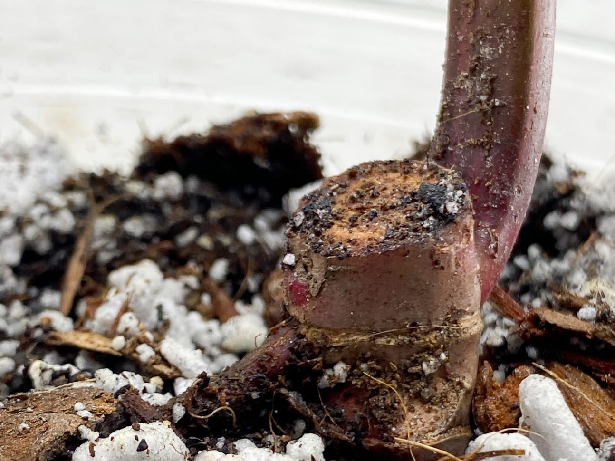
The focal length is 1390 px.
- Where along the depth axis is the soil debris @ (244, 154), counting from the camera, in millimeters? Roughly is fine.
- ~153 mm
- What would a ruler say the soil debris @ (244, 154) is, lengthwise, in millimeters? Roughly is fine.
- ~20 mm
